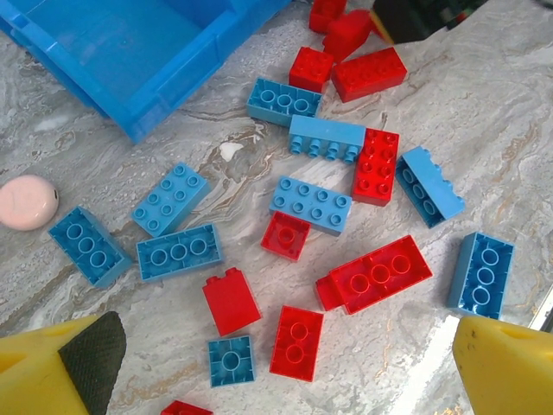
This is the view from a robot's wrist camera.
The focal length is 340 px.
- Estimate the physical length of the blue lego brick near (87, 242) from the picture.
A. 4.1 cm
B. 6.7 cm
C. 2.5 cm
- B.
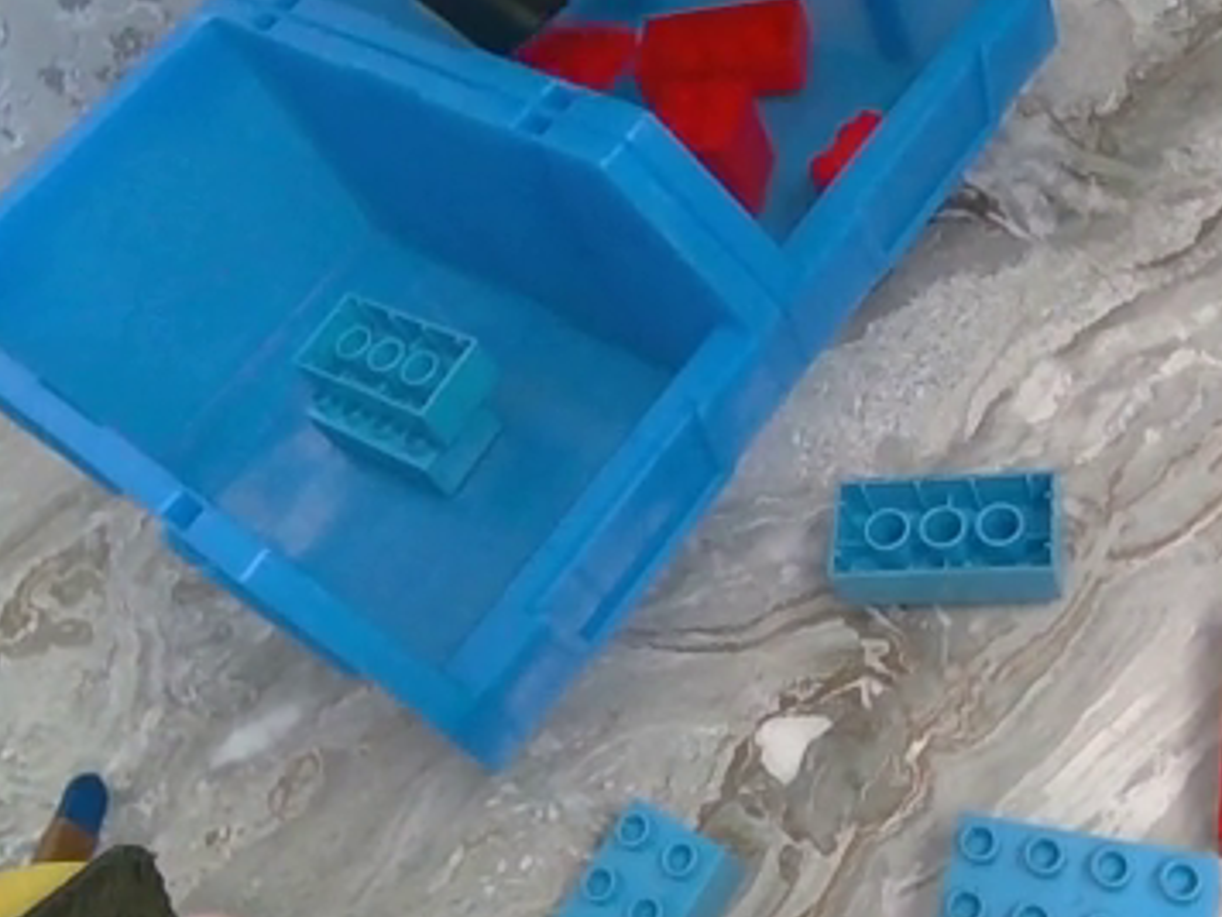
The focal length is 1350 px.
- Estimate the physical length of the mid-blue brick near (973, 537) from the picture.
A. 2.9 cm
B. 6.4 cm
- B.
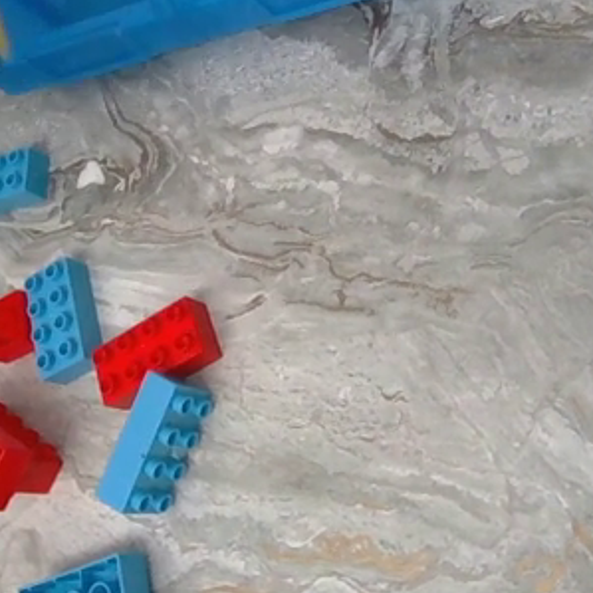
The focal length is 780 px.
- Estimate the physical length of the blue brick near (161, 433) from the picture.
A. 1.3 cm
B. 0.6 cm
C. 2.8 cm
D. 6.2 cm
- D.
